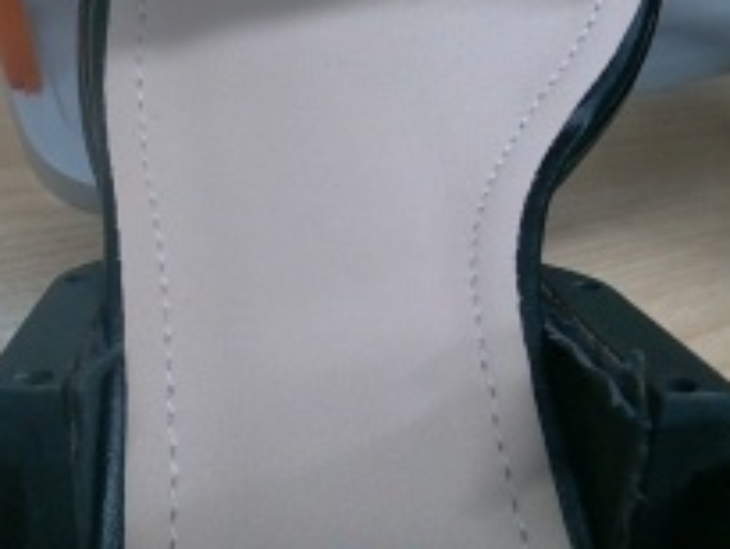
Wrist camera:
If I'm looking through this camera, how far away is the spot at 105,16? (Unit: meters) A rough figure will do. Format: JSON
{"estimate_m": 0.09}

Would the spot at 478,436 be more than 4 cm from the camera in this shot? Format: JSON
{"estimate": true}

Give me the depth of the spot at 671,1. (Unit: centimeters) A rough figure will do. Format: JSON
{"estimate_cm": 25}

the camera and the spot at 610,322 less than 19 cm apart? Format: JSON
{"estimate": true}

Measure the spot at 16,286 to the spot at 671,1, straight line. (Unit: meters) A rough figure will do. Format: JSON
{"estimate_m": 0.21}

